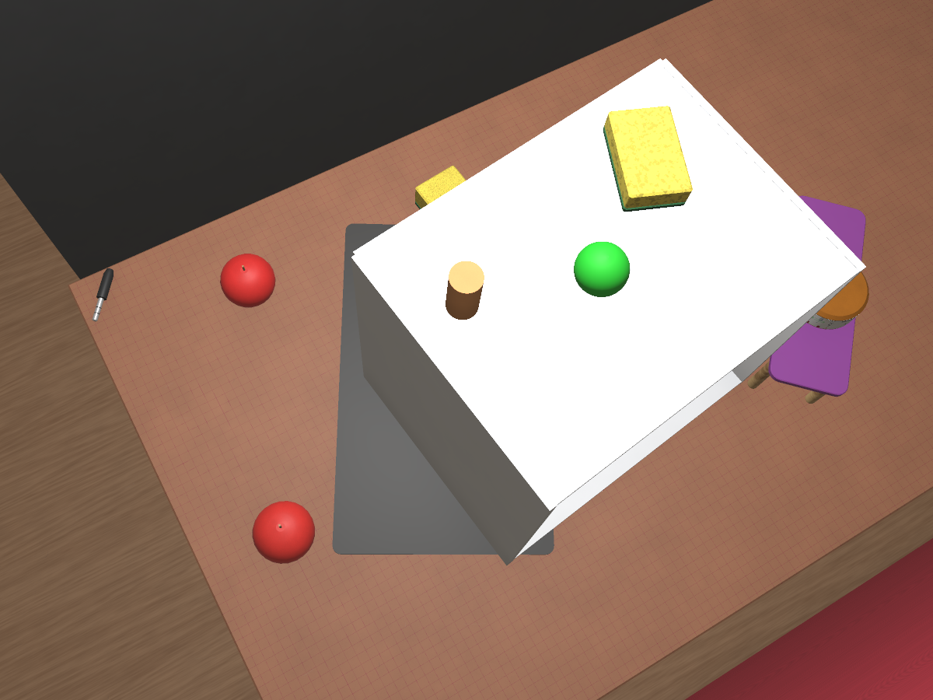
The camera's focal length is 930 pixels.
**nearer the camera? the sponge seen at [647, 159] or the plug seen at [103, 292]
Answer in a sentence.**
Comparing the sponge seen at [647, 159] with the plug seen at [103, 292], the nearer to the camera is the sponge.

**From the camera, how far is the cylinder seen at [464, 289] (cm)? Answer in a sentence.**
The distance from the camera to the cylinder seen at [464, 289] comes out to 75.8 cm.

**Compute the norm of the vector from the ball seen at [602, 269] to the sponge seen at [647, 159]. Give it in cm. Answer in a sentence.**
The distance from the ball seen at [602, 269] to the sponge seen at [647, 159] is 13.2 cm.

**Which sits closer to the camera, the ball seen at [602, 269] or the spot at pixel [137, 7], in this frame? Answer in a sentence.**
Of the two, the ball seen at [602, 269] and the spot at pixel [137, 7], the one nearest the camera is the ball seen at [602, 269].

**What's the camera's distance to the spot at pixel [446, 519] (cm)? Answer in a sentence.**
Relative to the camera, the spot at pixel [446, 519] sits at a depth of 107.1 cm.

